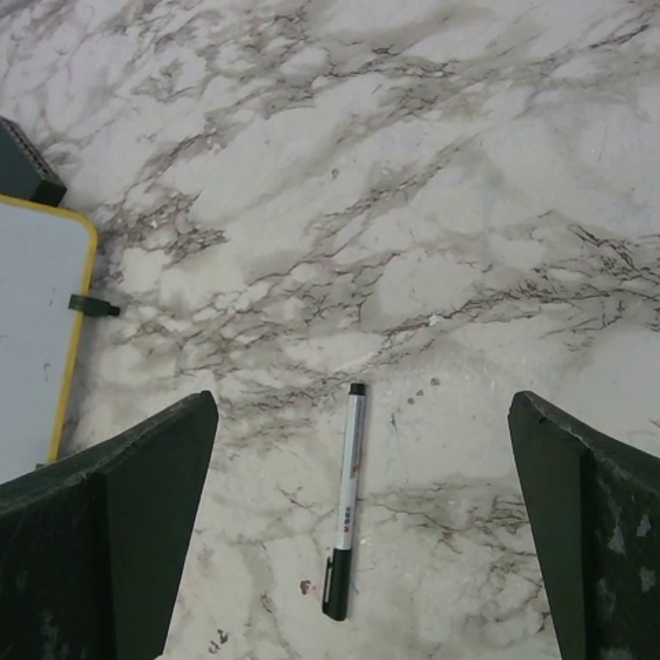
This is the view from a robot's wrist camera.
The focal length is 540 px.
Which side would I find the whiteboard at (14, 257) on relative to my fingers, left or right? Left.
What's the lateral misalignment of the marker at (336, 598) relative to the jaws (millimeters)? 21 millimeters left.
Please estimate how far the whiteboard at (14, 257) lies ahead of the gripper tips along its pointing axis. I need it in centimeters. 24.2 centimeters.
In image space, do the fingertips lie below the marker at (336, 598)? No.
